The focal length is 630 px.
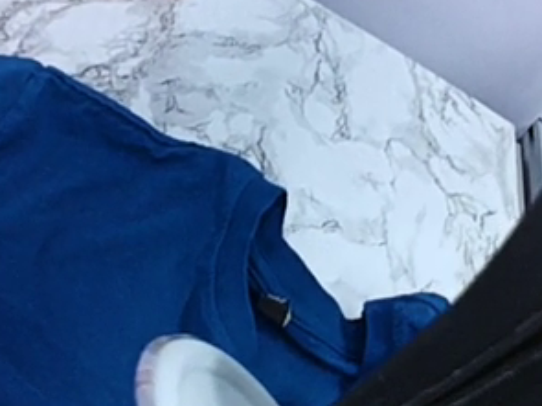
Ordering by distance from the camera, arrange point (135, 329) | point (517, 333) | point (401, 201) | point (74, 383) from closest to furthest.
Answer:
point (517, 333) → point (74, 383) → point (135, 329) → point (401, 201)

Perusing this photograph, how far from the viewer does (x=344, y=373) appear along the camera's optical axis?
11.78 inches

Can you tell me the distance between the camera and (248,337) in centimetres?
28.0

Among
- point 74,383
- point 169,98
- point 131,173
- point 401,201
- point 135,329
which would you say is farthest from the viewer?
point 401,201

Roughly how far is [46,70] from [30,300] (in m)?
0.13

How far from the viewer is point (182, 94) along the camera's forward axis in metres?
0.39

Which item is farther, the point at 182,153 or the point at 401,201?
the point at 401,201

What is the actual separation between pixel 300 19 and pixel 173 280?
0.30 metres

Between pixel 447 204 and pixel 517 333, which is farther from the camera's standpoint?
pixel 447 204

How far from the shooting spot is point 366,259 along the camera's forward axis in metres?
0.37

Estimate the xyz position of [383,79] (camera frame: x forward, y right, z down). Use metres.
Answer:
(0.508, 0.092, -0.103)

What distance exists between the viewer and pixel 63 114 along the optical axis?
0.32 m

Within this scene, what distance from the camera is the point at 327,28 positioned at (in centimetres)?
52.6

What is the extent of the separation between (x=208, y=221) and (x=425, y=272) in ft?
0.48

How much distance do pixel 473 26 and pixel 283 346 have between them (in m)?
0.44

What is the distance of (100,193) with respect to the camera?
311 millimetres

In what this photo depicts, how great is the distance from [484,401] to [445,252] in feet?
1.15

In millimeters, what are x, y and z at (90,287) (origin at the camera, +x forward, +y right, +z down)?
(278, -83, 38)

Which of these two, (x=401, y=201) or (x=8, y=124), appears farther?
(x=401, y=201)

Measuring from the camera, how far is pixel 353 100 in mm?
472

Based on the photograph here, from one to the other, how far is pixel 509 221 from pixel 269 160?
20.5cm

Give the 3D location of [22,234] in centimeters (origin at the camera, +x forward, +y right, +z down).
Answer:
(27.8, -11.6, 1.5)

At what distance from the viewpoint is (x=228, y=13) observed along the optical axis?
0.47 meters
